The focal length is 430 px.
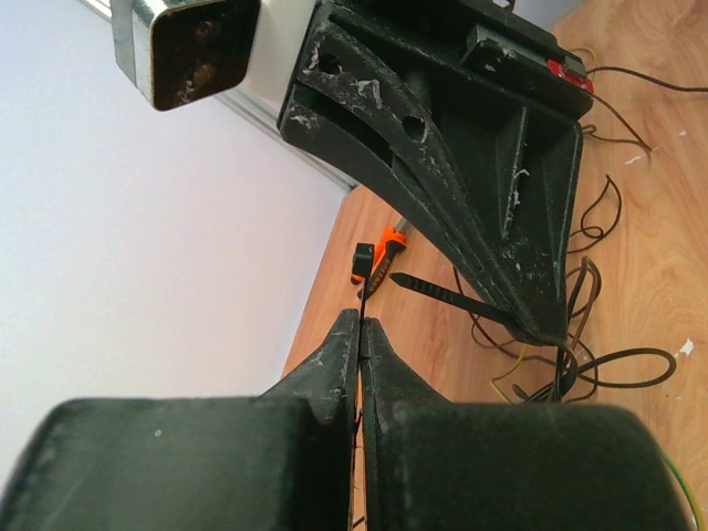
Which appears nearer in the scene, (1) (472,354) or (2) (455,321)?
(1) (472,354)

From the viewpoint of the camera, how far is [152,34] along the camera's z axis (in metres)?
0.127

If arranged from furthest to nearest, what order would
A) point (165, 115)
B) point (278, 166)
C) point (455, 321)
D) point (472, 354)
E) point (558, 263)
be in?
point (278, 166) → point (165, 115) → point (455, 321) → point (472, 354) → point (558, 263)

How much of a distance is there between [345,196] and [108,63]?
1.500ft

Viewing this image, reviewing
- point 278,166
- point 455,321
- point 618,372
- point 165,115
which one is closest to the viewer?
point 618,372

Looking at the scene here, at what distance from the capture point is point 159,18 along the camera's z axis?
125mm

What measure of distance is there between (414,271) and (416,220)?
348 mm

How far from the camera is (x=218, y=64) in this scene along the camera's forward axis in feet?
0.512

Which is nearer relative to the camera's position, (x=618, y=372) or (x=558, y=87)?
(x=558, y=87)

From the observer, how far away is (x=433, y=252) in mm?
485

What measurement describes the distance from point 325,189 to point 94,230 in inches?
16.62

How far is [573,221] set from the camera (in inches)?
13.26

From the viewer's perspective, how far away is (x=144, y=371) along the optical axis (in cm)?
57.5

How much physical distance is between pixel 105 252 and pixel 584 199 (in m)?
0.593

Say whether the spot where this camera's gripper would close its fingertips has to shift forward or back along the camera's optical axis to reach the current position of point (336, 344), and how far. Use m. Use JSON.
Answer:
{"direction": "back", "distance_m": 0.037}

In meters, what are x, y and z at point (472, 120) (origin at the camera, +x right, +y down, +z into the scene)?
(0.040, -0.053, 0.153)

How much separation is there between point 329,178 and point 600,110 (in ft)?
1.912

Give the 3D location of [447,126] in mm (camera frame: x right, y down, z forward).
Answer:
(30, -50, 150)

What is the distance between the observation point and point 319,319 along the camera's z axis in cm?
65.3

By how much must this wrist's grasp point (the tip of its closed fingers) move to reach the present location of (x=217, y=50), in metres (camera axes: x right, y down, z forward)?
(-0.050, -0.096, 0.001)

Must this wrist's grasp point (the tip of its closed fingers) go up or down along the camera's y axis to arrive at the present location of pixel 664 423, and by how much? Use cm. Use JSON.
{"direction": "down", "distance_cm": 6.0}

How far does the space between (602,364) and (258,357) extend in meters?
0.519

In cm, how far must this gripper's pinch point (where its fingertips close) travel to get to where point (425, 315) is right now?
29.6

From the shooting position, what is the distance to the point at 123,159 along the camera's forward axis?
65.8 cm

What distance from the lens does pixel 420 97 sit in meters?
0.138

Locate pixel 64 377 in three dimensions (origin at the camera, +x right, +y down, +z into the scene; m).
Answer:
(-0.362, 0.132, 0.523)

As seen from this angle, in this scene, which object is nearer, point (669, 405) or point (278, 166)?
point (669, 405)
